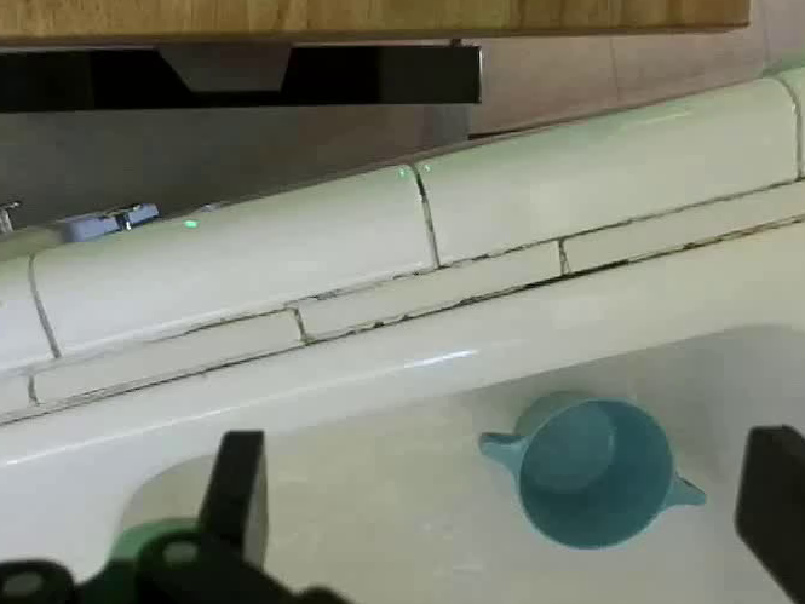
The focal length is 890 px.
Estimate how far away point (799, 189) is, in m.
0.359
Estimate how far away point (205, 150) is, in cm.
117.4
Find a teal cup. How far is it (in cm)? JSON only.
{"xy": [586, 455], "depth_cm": 56.2}
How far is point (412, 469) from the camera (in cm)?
57.4
